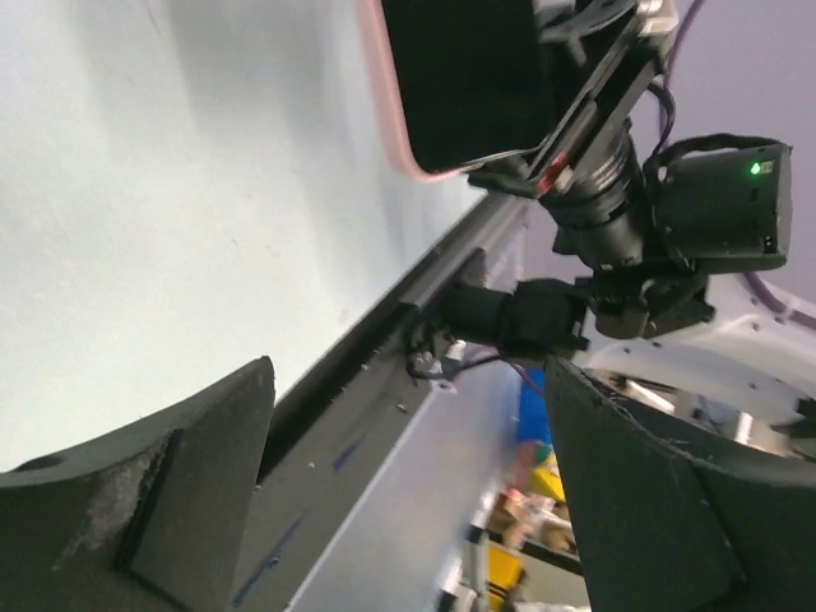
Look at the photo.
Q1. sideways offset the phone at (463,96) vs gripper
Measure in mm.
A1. Right 24 millimeters

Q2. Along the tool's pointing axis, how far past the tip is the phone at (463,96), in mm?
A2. 104 millimeters

